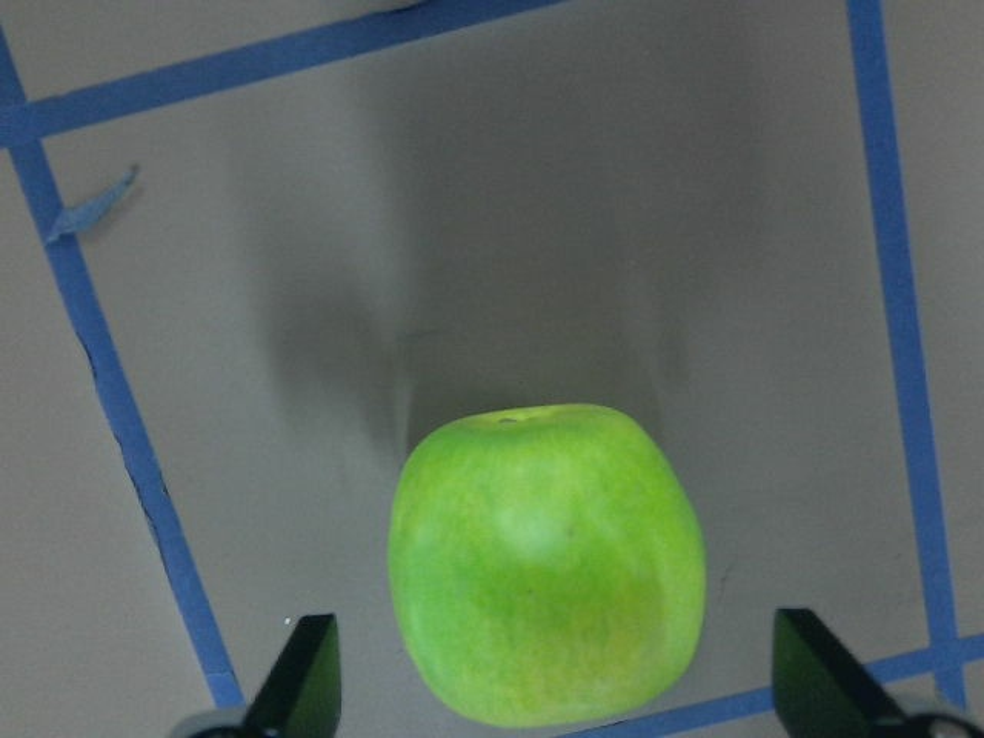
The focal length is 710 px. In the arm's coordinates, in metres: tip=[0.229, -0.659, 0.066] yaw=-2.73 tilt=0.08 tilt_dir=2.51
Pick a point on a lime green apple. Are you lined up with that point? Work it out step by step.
Lime green apple: at (548, 545)
Spot straight below the gripper: (551, 627)
Error right in the image ≈ 0.000 m
Error up in the image ≈ 0.017 m
Image right, in the arm's axes = (cos(yaw), sin(yaw)) = (cos(-2.73), sin(-2.73)) = (-0.916, -0.400)
Image up, in the arm's axes = (-sin(yaw), cos(yaw)) = (0.400, -0.916)
Move = error right × image right + error up × image up = 0.000 × (-0.916, -0.400) + 0.017 × (0.400, -0.916) = (0.007, -0.016) m
Goal = tip + move = (0.229, -0.659) + (0.007, -0.016) = (0.236, -0.675) m
Distance to move = √(0.007² + (-0.016)²) = 0.017 m
Lined up (within 0.02 m)? 0.017 < 0.02, so yes
